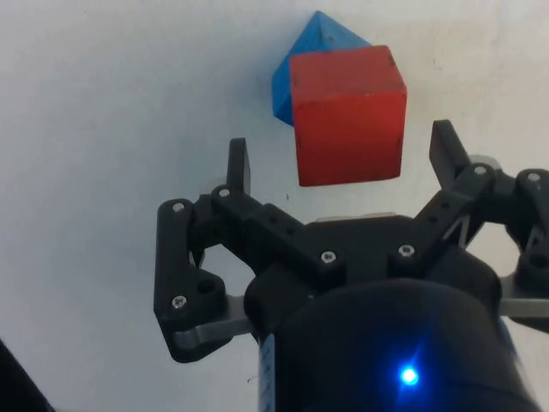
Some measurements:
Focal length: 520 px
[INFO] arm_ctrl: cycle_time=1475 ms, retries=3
In three-dimensional space, how far apart are the spot at pixel [286, 83] and the red cube at pixel [346, 115]? Answer in cm. Answer in JSON. -> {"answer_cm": 7}
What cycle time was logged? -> The logged cycle time was 1475 ms.
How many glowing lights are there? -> Just one
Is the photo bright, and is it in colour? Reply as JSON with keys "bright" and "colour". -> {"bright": true, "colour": true}
Need the farther of the spot at pixel [286, 83] and the spot at pixel [146, 355] from the camera. Answer in JSON. -> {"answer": "spot at pixel [146, 355]"}
Which one is deeper in the image, the spot at pixel [302, 43] or the red cube at pixel [346, 115]? Answer in JSON. -> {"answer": "spot at pixel [302, 43]"}
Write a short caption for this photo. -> A black gripper reaches toward a red cube with a blue object partly hidden behind it.
